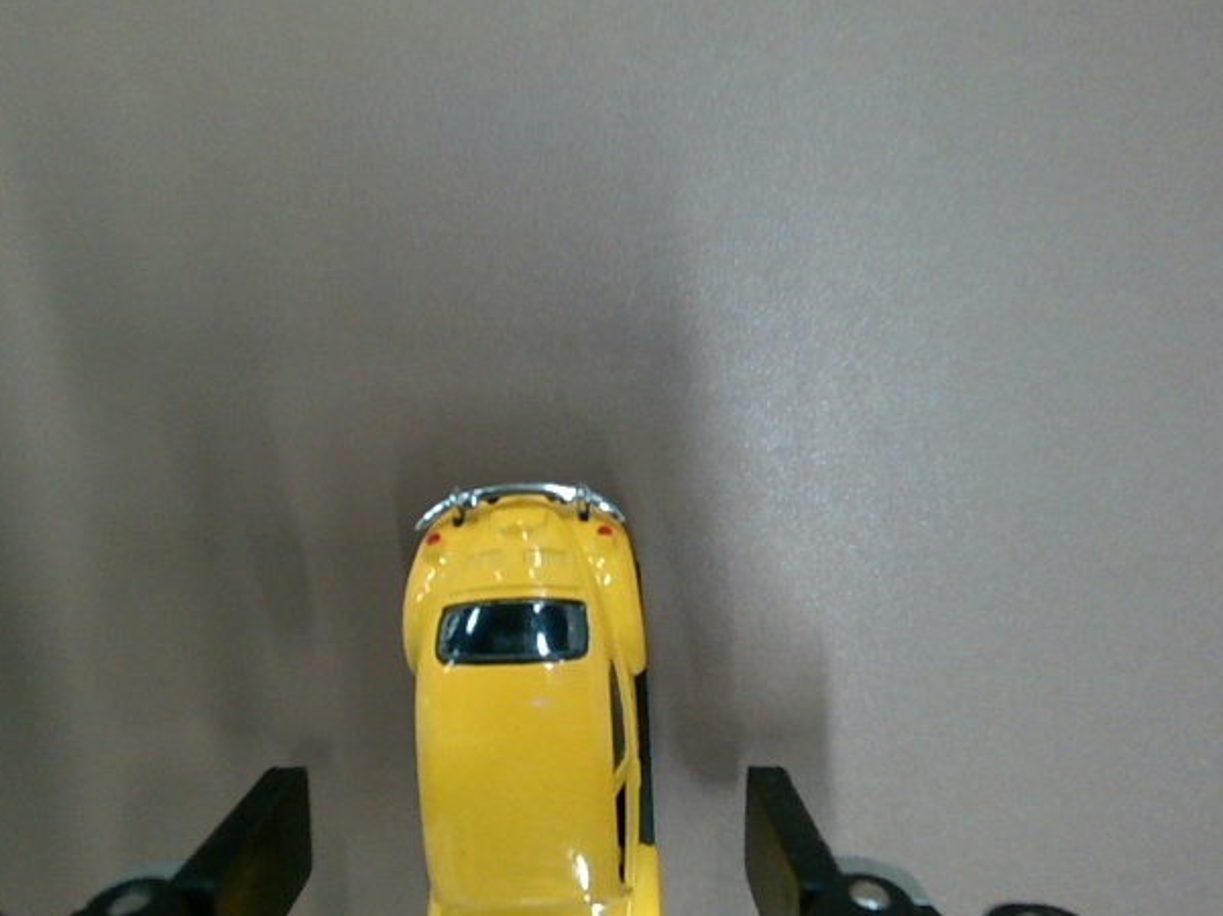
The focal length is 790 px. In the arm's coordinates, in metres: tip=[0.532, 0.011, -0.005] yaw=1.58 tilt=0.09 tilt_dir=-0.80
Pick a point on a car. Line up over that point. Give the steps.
Car: at (528, 766)
Where the gripper would land: (528, 787)
Offset right in the picture ≈ 0.005 m
Offset up in the picture ≈ 0.022 m
Picture right, in the arm's axes = (cos(yaw), sin(yaw)) = (cos(1.58), sin(1.58)) = (-0.009, 1.000)
Picture up, in the arm's axes = (-sin(yaw), cos(yaw)) = (-1.000, -0.009)
Move = offset right × picture right + offset up × picture up = 0.005 × (-0.009, 1.000) + 0.022 × (-1.000, -0.009) = (-0.022, 0.005) m
New position = tip + move = (0.532, 0.011) + (-0.022, 0.005) = (0.510, 0.016) m
Distance to move = √((-0.022)² + 0.005²) = 0.023 m
Lined up to begin with (within 0.02 m)? 0.023 ≥ 0.02, so no
